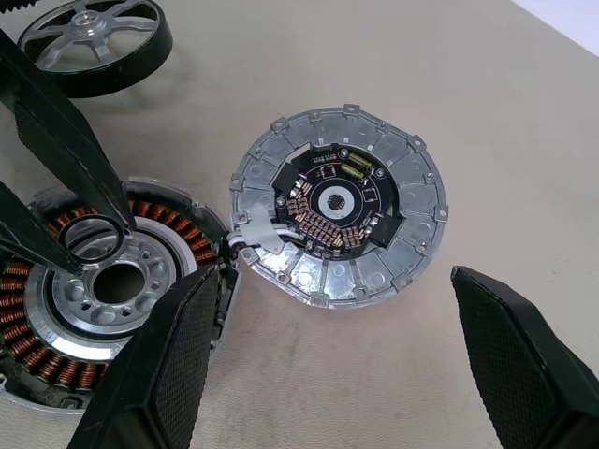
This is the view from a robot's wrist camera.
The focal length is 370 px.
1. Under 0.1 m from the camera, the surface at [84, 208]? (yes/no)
No
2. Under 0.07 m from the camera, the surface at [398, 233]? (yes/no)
No
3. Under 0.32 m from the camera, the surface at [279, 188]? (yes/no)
Yes
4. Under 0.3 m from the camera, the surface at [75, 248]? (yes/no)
Yes
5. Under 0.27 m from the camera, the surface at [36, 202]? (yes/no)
Yes
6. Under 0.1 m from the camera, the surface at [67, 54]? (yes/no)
No
